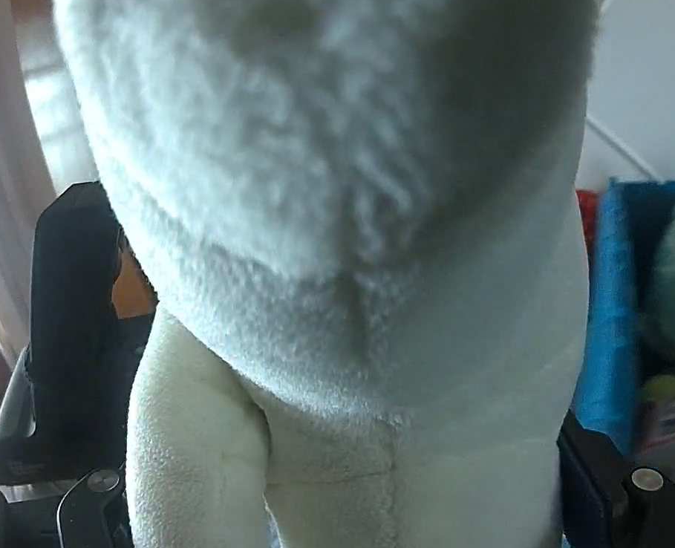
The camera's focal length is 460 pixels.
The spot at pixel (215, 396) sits 7.3 centimetres from the camera.
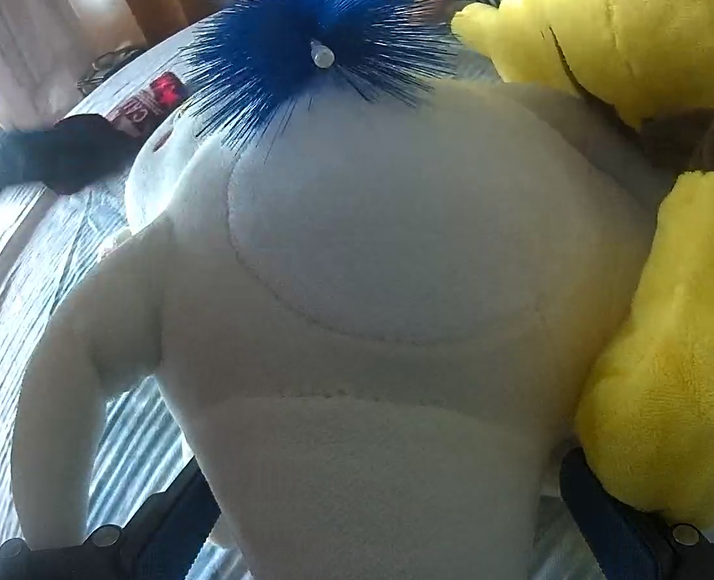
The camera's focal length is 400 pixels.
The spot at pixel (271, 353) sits 7.8 centimetres from the camera.
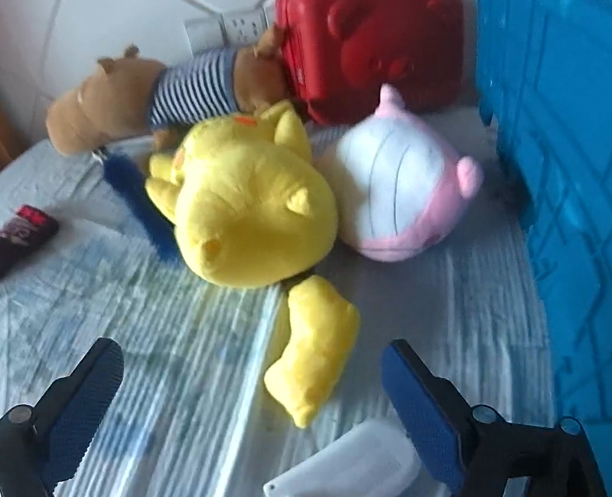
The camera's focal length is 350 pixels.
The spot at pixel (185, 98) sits 47.8 centimetres from the camera.
